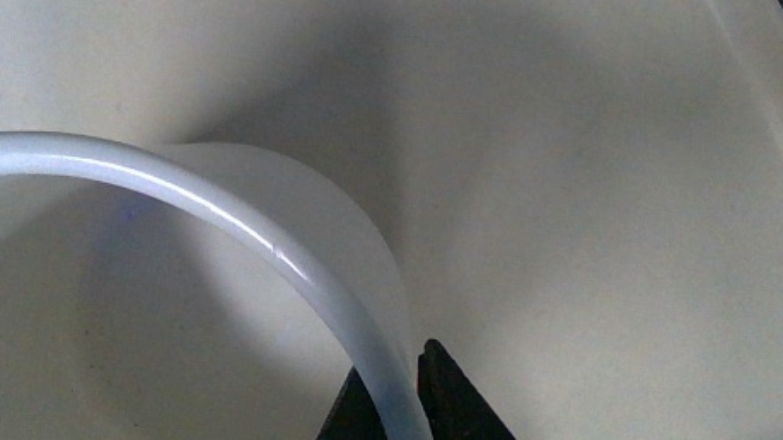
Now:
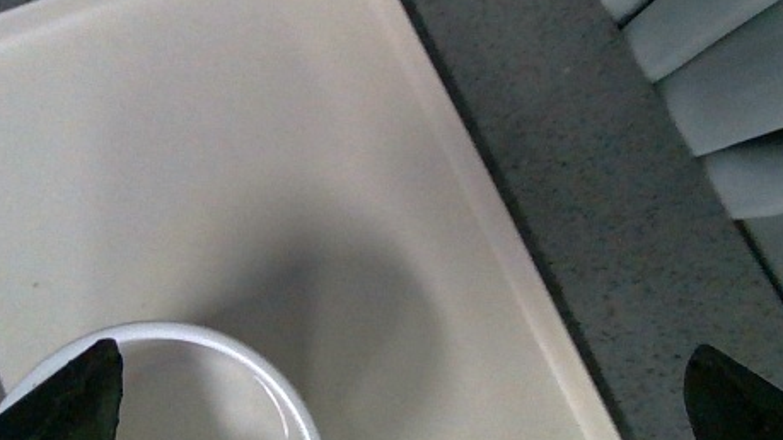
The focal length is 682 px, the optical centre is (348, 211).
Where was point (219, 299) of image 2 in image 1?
[231, 95]
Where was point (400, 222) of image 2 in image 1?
out of view
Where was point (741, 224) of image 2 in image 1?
out of view
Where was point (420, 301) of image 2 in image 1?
[563, 76]
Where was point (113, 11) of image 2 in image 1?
out of view
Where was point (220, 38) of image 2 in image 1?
out of view
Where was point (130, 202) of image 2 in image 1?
out of view
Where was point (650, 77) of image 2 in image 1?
out of view
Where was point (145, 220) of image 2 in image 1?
out of view
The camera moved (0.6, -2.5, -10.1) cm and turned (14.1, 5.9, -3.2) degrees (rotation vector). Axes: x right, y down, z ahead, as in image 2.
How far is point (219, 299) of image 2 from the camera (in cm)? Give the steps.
Match in image 1: (231, 95)
Lens distortion: small
Without the rotation = (231, 95) rotated by (-14.1, -5.9, 3.2) degrees = (161, 255)
Shift in x = 161 − 219 = -58 px
Pixels from centre = 161 − 348 = -187 px
Depth = (focal length × move right − pixels from centre × move ahead) / shift = (682 × 0.6 − (-187) × (-10.1)) / (-58) = (409.2 − 1888.7) / (-58) = -1479.5 / (-58) = 25.5 cm
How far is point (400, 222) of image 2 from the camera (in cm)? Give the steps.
Match in image 1: out of view, so can't triangulate
Depth ≈ 27.9 cm
